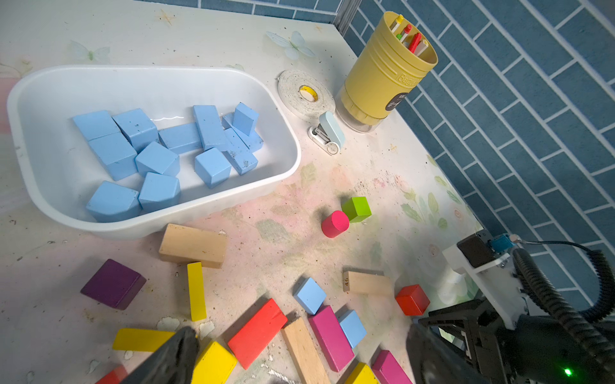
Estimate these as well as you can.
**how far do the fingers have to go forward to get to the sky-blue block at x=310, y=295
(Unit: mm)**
124 mm.

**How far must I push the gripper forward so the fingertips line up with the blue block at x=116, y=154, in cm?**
15.3 cm.

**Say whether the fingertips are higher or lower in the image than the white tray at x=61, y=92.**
Lower.

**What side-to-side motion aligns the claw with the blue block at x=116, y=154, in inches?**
7.3 in left.

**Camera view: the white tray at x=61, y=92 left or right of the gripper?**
Left.

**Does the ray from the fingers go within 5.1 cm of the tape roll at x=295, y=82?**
No.

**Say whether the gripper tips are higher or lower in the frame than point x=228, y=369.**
Higher.

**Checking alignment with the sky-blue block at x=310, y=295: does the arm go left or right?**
Right.

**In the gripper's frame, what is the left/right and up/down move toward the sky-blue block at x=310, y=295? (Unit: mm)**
12 mm right, 120 mm down.

